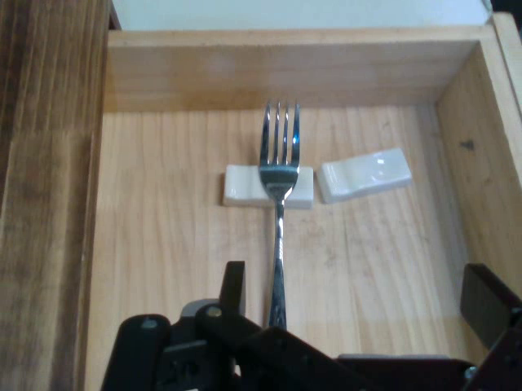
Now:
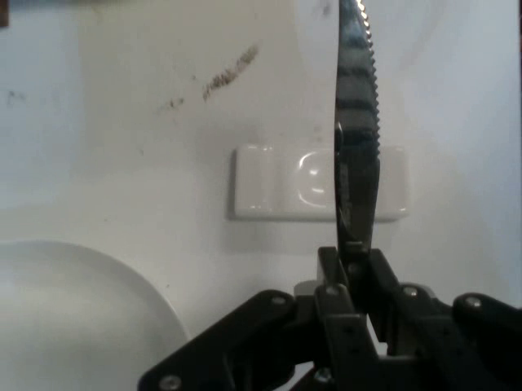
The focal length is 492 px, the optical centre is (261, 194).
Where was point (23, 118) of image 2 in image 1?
out of view
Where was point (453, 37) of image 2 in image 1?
out of view
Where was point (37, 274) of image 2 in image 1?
out of view
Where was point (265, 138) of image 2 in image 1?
out of view
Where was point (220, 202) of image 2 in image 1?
out of view
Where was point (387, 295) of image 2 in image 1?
on the gripper
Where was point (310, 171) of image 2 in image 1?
out of view
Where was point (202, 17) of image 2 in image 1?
out of view
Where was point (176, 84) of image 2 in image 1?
out of view
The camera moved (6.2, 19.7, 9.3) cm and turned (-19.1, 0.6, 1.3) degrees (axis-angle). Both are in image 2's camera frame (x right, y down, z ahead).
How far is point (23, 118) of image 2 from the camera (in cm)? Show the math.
Same point in image 1: out of view, so can't triangulate
Estimated depth ≈ 30.4 cm
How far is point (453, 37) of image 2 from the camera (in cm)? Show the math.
Same point in image 1: out of view, so can't triangulate
Estimated depth ≈ 32.0 cm
